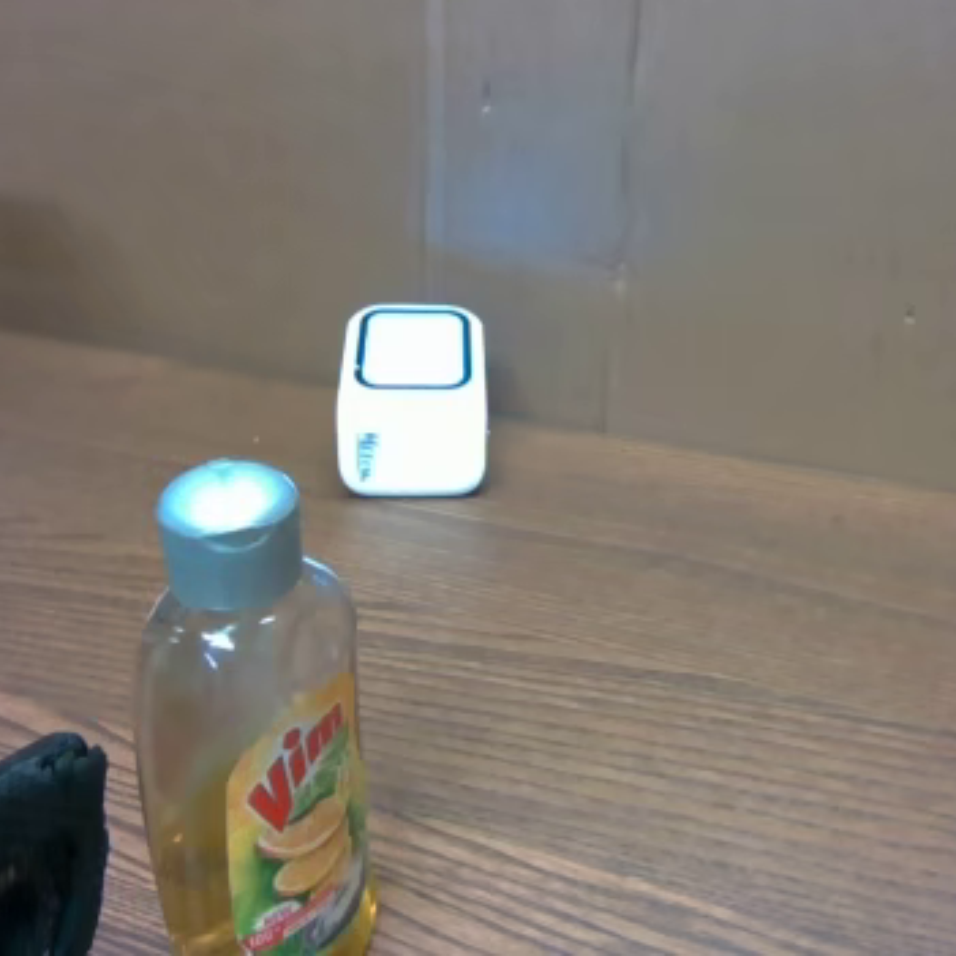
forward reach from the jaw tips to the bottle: 96 mm.
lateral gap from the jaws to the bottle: Left 79 mm.
